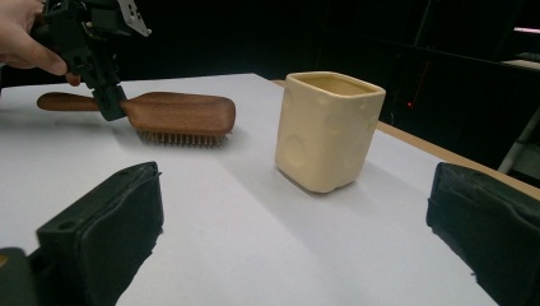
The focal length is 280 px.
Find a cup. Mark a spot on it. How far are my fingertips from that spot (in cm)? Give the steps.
Where the fingertips would meet: at (291, 169), depth ≈ 11.2 cm
Cup: at (327, 130), depth ≈ 25.2 cm
Forward = object depth - fingertip depth = 25.2 - 11.2 = 14.0 cm
Right of the fingertips ≈ 4.4 cm
Down from the fingertips ≈ -2.7 cm
Distance = sqrt(forward^2 + right^2 + down^2) = sqrt(14.0^2 + 4.4^2 + (-2.7)^2) = 14.9 cm
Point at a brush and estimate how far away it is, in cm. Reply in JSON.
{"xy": [175, 114], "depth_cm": 34.3}
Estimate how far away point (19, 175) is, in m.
0.271
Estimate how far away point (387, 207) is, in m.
0.290
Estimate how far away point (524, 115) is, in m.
1.318
